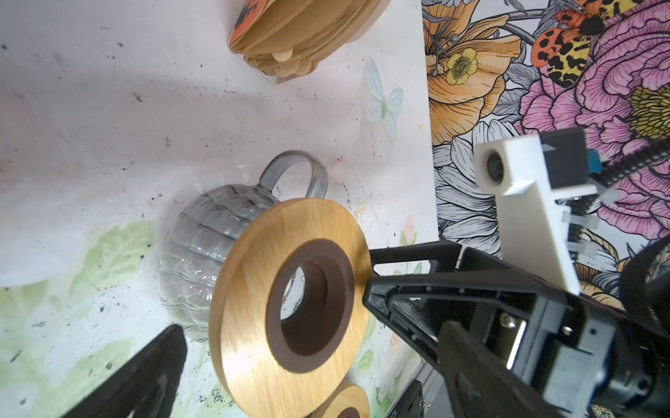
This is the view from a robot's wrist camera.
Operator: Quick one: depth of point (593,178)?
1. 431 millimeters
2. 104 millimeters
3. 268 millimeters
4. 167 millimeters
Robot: 4.
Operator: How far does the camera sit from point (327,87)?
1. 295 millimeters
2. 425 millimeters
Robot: 1.
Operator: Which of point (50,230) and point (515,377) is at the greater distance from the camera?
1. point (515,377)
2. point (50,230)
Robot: 2.
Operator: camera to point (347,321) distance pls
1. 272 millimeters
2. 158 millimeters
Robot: 2.
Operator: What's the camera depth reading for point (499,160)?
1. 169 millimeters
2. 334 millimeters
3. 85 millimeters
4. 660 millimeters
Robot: 1.
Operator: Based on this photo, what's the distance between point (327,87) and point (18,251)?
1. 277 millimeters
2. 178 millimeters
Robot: 1.
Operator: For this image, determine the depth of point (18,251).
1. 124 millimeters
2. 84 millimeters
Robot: 1.
